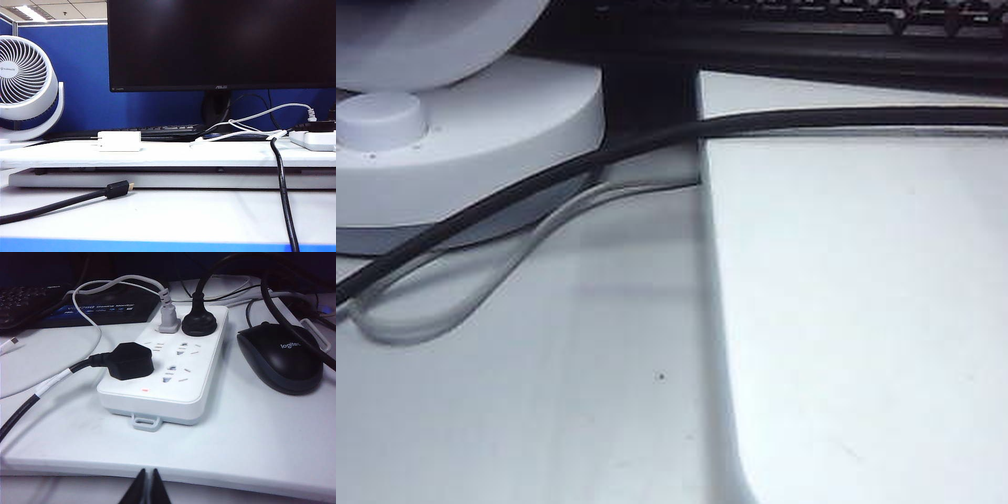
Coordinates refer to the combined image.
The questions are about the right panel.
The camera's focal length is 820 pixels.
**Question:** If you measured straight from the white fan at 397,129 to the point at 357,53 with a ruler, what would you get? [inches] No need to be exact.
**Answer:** Around 2 in.

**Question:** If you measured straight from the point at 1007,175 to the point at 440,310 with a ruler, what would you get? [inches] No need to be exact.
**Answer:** Around 9 in.

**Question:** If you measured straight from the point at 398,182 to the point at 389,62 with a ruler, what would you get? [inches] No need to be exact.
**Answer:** Around 3 in.

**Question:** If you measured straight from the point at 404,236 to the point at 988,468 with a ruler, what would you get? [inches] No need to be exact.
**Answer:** Around 10 in.

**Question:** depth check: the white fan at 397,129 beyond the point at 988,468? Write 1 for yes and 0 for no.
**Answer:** 1

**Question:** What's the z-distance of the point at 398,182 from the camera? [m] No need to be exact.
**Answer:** Roughly 0.35 m from the viewpoint.

